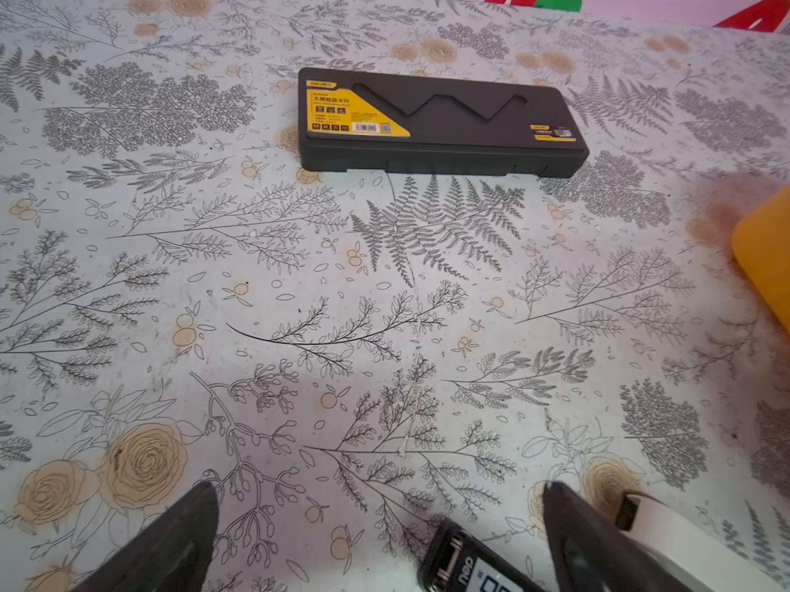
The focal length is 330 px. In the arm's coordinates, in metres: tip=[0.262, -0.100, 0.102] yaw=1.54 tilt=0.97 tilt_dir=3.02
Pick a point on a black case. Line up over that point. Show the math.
Black case: at (434, 122)
Going straight down, the gripper lands at: (357, 502)
Error right in the image ≈ 0.055 m
Error up in the image ≈ 0.260 m
Image right, in the arm's axes = (cos(yaw), sin(yaw)) = (cos(1.54), sin(1.54)) = (0.031, 1.000)
Image up, in the arm's axes = (-sin(yaw), cos(yaw)) = (-1.000, 0.031)
Move = error right × image right + error up × image up = 0.055 × (0.031, 1.000) + 0.260 × (-1.000, 0.031) = (-0.258, 0.063) m
Goal = tip + move = (0.262, -0.100) + (-0.258, 0.063) = (0.004, -0.037) m
Length of the move = √((-0.258)² + 0.063²) = 0.266 m
Lined up to begin with (within 0.02 m)? 0.266 ≥ 0.02, so no
